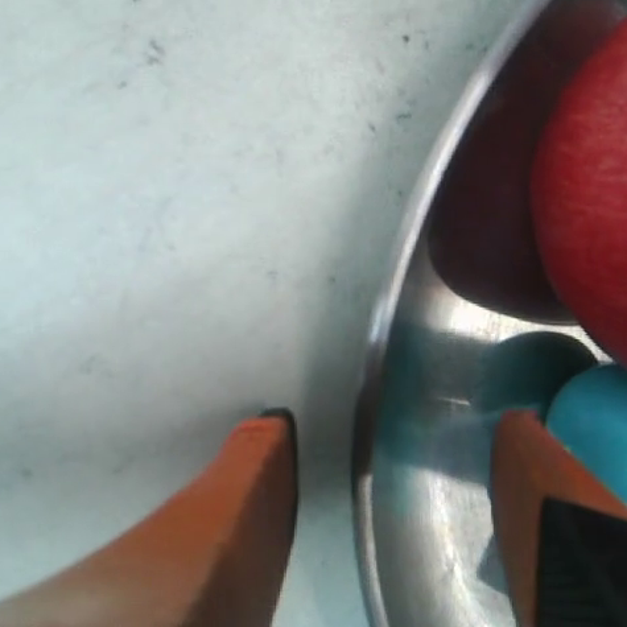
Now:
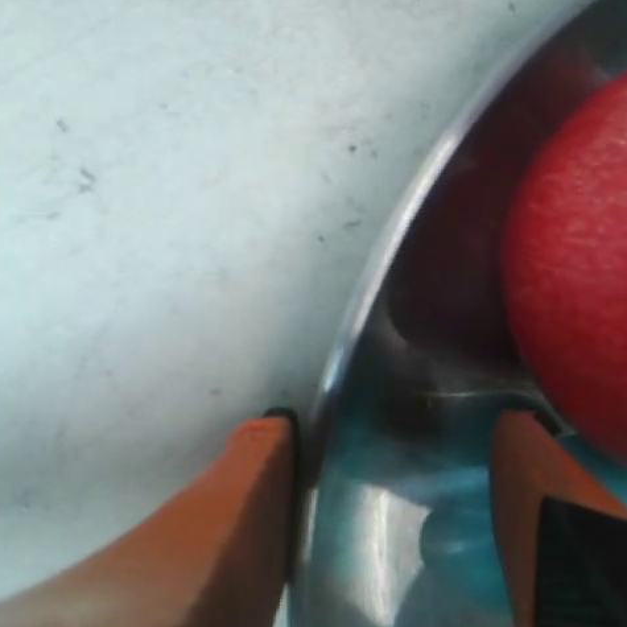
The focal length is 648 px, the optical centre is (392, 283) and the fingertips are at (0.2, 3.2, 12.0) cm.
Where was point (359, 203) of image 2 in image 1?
[411, 96]
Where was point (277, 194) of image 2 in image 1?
[333, 78]
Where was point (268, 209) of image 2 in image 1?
[324, 94]
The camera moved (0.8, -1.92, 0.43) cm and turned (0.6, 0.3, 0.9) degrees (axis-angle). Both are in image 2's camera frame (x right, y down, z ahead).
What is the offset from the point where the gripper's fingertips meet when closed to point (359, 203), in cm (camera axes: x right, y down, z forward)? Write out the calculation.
Match in image 1: (411, 96)
Lens distortion: small
Corrected for the turn = (411, 96) rotated by (-0.6, -0.3, -0.9) degrees = (405, 103)
Disparity in y = 103 - 203 = -100 px
Pixels from centre = 103 - 283 = -180 px
Depth = (focal length * move down - pixels from centre * move ahead) / disparity = (648 * (-1.92) - (-180) * 0.43) / (-100) = (-1244.16 - (-77.4)) / (-100) = -1166.76 / (-100) = 11.7 cm
Right of the camera = (x - centre x) * depth / focal length = (359 - 392) * 11.7 / 648 = -0.6 cm
Down from the camera = (y - centre y) * depth / focal length = (203 - 283) * 11.7 / 648 = -1.4 cm
From the fingertips = (right, down, depth) - fingertips = (-0.6, -1.4, 11.7) - (0.2, 3.2, 12.0) = (-0.8, -4.6, -0.3) cm
Between the fingers? no
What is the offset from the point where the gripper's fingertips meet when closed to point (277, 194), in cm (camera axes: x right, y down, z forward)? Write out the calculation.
Match in image 1: (333, 78)
Lens distortion: small
Corrected for the turn = (333, 78) rotated by (-0.6, -0.3, -0.9) degrees = (327, 86)
Disparity in y = 86 - 194 = -108 px
Pixels from centre = 86 - 283 = -197 px
Depth = (focal length * move down - pixels from centre * move ahead) / disparity = (648 * (-1.92) - (-197) * 0.43) / (-108) = (-1244.16 - (-84.71)) / (-108) = -1159.45 / (-108) = 10.7 cm
Right of the camera = (x - centre x) * depth / focal length = (277 - 392) * 10.7 / 648 = -1.9 cm
Down from the camera = (y - centre y) * depth / focal length = (194 - 283) * 10.7 / 648 = -1.5 cm
From the fingertips = (right, down, depth) - fingertips = (-1.9, -1.5, 10.7) - (0.2, 3.2, 12.0) = (-2.1, -4.7, -1.3) cm
Between the fingers? no
